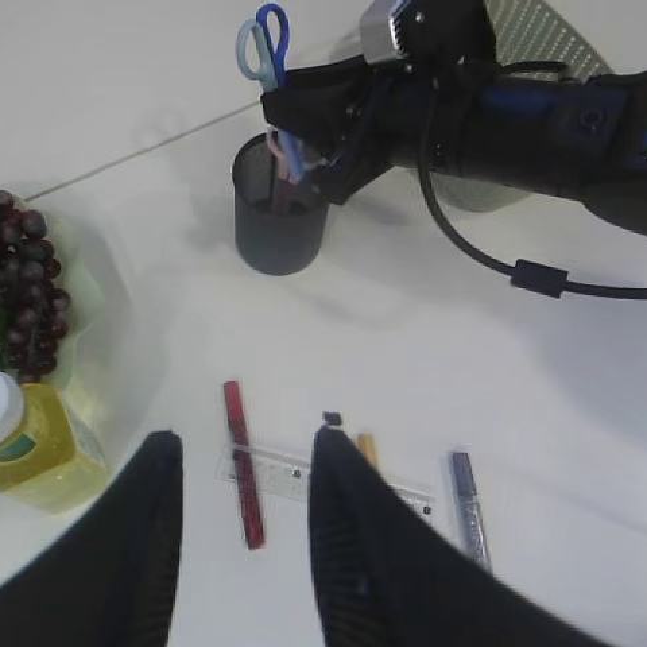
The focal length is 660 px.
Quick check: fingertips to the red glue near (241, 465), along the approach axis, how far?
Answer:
341 mm
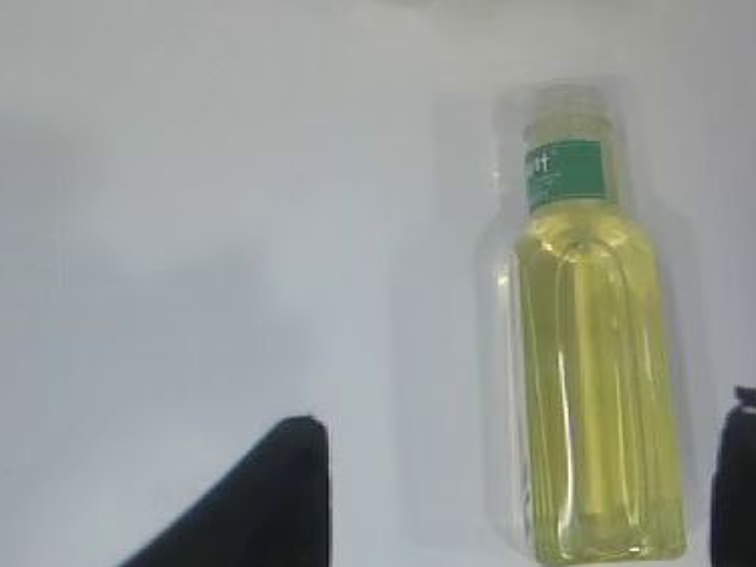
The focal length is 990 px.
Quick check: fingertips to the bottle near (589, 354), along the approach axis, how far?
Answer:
260 mm
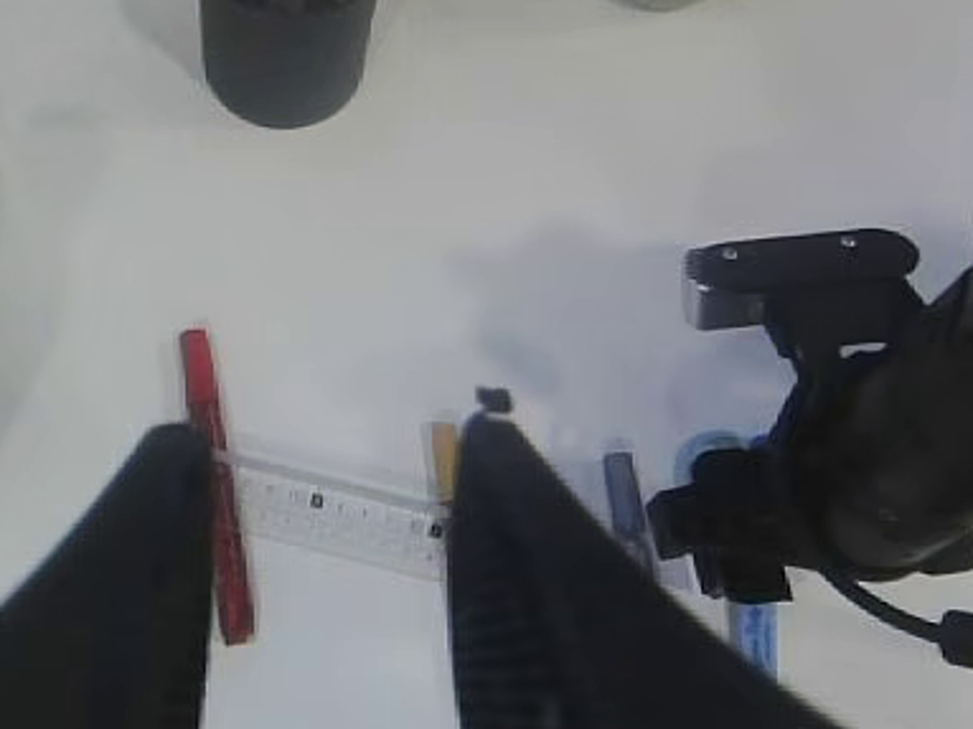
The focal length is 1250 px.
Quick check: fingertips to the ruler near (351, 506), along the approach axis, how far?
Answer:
340 mm
